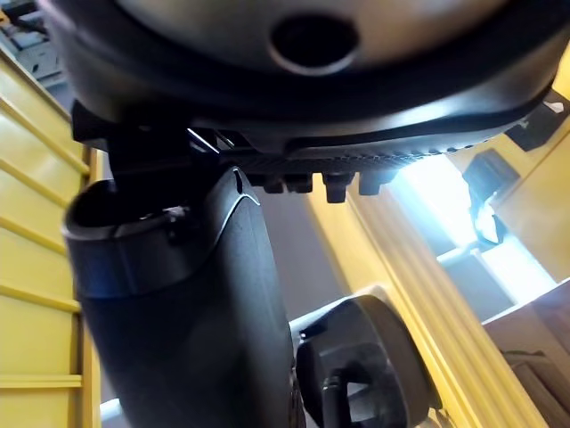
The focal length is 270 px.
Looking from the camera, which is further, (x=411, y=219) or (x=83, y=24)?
(x=411, y=219)

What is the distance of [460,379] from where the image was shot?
8.29 inches

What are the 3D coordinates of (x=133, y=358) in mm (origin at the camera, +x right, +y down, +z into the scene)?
(-28, 25, 48)

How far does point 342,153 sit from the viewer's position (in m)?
0.07

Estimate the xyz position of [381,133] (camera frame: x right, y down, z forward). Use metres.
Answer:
(0.020, -0.018, 0.057)

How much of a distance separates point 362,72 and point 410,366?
26.9cm

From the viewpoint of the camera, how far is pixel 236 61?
0.150 ft

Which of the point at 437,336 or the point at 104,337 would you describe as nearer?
the point at 104,337

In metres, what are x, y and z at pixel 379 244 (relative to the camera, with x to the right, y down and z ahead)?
(0.086, 0.024, 0.256)

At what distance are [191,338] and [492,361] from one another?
10.12 inches

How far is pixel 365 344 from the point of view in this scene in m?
0.26

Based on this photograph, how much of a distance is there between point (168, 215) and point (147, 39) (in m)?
0.03

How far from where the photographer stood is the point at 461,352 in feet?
0.71

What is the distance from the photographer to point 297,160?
76 mm

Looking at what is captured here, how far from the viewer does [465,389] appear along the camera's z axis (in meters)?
0.21

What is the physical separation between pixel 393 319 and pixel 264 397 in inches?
8.84

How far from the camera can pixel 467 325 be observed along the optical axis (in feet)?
0.73

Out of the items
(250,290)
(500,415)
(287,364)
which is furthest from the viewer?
(500,415)

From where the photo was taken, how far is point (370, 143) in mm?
60

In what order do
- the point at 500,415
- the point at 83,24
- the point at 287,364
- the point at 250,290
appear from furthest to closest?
1. the point at 500,415
2. the point at 287,364
3. the point at 250,290
4. the point at 83,24

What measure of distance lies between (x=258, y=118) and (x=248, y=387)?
5.8 centimetres

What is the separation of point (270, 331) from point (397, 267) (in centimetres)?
20.5
